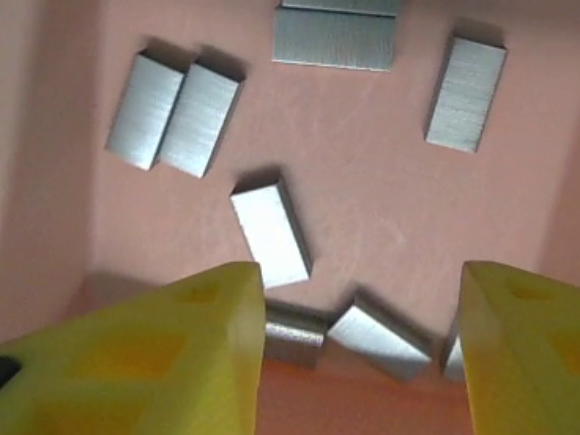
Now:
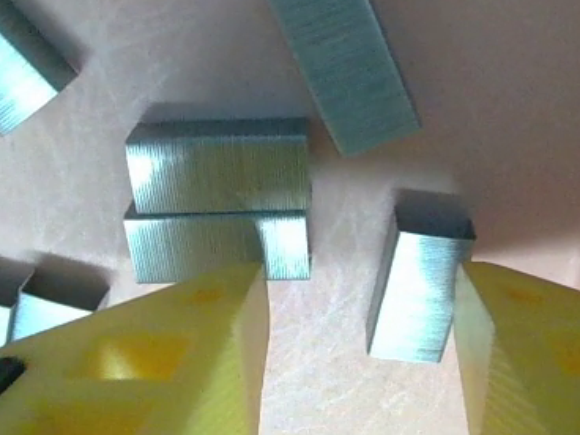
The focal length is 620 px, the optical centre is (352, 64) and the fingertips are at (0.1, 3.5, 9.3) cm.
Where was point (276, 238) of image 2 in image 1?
[373, 36]
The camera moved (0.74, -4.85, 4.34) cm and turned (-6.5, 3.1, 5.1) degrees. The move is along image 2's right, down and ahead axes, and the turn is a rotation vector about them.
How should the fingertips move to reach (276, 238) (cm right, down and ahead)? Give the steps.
Same point in image 1: (373, 36)
Lens distortion: small
Corrected for the turn = (373, 36) rotated by (6.5, -3.1, -5.1) degrees = (334, -35)
Shift in y = -35 - 238 = -273 px
Pixels from centre = -35 - 64 = -99 px
Depth = (focal length * move down - pixels from centre * move ahead) / shift = (620 * (-4.85) - (-99) * 4.34) / (-273) = (-3007 - (-429.66)) / (-273) = -2577.34 / (-273) = 9.4 cm
Right of the camera = (x - centre x) * depth / focal length = (276 - 352) * 9.4 / 620 = -1.2 cm
Down from the camera = (y - centre y) * depth / focal length = (238 - 64) * 9.4 / 620 = 2.6 cm
Offset = (right, down, depth) - fingertips = (-1.2, 2.6, 9.4) - (0.1, 3.5, 9.3) = (-1.3, -0.9, 0.1) cm
Would closing now pinch that exact spot? yes
